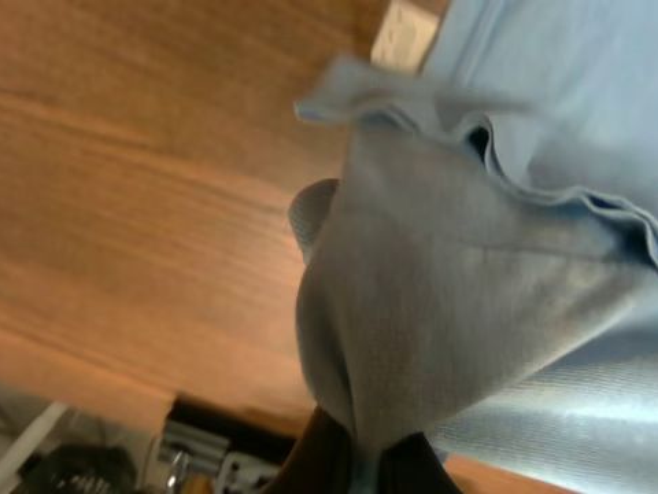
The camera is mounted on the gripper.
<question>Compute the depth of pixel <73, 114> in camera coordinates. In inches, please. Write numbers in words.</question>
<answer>ten inches</answer>
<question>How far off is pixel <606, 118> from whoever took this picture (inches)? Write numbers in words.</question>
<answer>seven inches</answer>
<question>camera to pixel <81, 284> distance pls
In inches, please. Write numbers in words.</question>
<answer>twelve inches</answer>
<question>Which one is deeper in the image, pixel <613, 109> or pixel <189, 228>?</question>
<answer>pixel <189, 228></answer>
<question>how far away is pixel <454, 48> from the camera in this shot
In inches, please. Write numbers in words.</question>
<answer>seven inches</answer>
